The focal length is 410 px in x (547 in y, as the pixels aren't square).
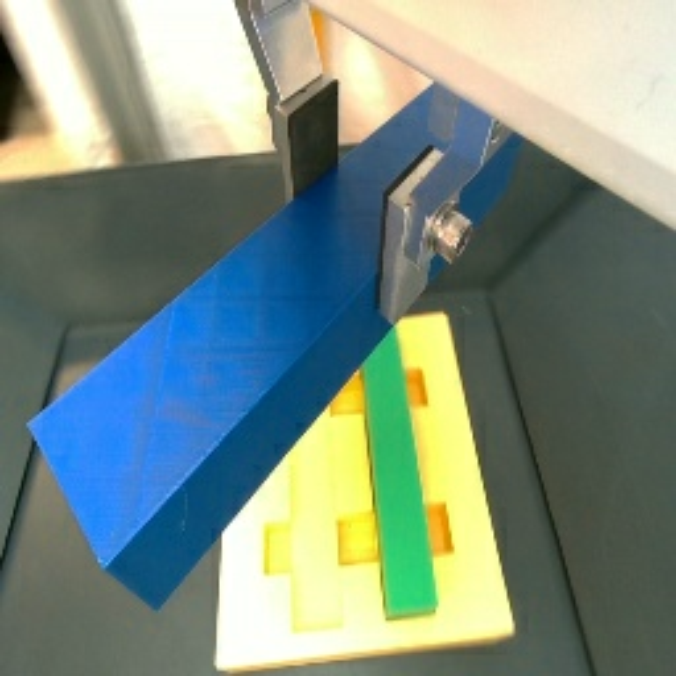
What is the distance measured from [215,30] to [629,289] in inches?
18.38

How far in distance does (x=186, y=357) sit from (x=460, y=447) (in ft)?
1.053

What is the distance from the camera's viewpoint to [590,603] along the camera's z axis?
35.2 centimetres

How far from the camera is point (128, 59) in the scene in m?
0.438

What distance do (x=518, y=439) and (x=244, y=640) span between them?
1.010ft

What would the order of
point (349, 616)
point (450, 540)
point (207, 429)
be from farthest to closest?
1. point (450, 540)
2. point (349, 616)
3. point (207, 429)

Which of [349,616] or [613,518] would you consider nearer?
[349,616]

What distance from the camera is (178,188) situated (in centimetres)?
40.5

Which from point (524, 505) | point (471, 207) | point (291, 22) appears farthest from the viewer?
point (524, 505)

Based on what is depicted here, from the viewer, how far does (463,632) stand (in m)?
0.314

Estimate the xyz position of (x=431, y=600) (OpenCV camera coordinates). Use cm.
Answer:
(7.4, 14.5, 30.1)

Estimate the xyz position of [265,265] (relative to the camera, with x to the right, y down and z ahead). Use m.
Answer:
(-0.020, -0.016, 0.124)

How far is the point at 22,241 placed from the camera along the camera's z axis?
43.2cm

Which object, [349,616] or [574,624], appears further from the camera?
[574,624]

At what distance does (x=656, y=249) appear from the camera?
0.378 metres

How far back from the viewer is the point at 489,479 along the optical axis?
41.9cm

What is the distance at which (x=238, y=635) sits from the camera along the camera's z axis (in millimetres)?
317

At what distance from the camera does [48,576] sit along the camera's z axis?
39.0 cm

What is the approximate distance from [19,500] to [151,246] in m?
0.239

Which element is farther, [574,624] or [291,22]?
[574,624]

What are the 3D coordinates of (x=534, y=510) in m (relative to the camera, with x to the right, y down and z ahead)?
(0.202, 0.129, 0.405)

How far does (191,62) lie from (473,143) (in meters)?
0.448

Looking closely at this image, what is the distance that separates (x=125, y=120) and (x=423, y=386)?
1.302ft
